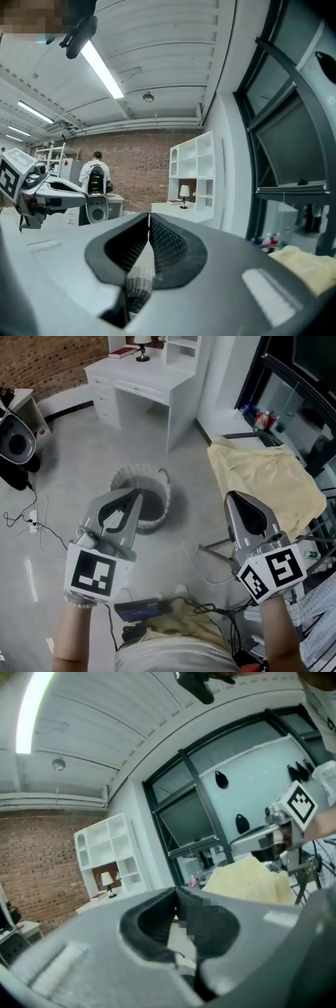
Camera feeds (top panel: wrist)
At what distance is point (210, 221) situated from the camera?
1.11 metres

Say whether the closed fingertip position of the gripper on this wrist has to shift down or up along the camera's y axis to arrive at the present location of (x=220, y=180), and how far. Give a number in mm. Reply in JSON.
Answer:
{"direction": "down", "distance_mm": 109}

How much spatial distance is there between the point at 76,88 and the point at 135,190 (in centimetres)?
270.3

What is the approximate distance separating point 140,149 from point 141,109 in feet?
3.26

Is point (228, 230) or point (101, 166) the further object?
point (101, 166)

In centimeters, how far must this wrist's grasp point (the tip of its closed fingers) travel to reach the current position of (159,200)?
220.5

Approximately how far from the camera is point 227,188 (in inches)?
48.55

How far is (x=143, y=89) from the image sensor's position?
5.087 feet

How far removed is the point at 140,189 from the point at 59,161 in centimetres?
260.6

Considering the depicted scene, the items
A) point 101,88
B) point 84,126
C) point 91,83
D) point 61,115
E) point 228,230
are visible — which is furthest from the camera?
point 84,126

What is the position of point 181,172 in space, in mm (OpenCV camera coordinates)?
(244, 89, 1811)

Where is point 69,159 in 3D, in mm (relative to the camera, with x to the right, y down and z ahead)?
(-2586, -227, 1877)

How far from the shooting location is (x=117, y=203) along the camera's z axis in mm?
1822

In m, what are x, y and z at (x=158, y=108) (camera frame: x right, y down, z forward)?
(-0.186, -1.419, 2.130)

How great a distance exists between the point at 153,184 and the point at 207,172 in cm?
123.5

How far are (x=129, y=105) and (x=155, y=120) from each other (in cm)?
73.6

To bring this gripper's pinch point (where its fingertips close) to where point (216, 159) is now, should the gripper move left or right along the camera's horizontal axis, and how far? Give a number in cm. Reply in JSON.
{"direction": "right", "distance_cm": 65.4}

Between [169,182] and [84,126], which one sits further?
[84,126]

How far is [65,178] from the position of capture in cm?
180.8

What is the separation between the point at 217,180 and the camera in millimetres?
1235

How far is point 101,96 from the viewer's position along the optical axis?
1.58 metres

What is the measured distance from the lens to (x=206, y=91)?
1563mm

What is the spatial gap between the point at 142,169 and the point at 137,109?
1482mm

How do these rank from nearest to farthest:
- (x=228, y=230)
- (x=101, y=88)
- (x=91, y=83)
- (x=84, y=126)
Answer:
1. (x=228, y=230)
2. (x=91, y=83)
3. (x=101, y=88)
4. (x=84, y=126)

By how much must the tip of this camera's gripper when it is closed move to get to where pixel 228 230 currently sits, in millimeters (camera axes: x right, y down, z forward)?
(782, 689, 937)

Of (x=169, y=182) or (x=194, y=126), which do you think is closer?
(x=169, y=182)

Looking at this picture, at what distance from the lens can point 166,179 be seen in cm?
225.2
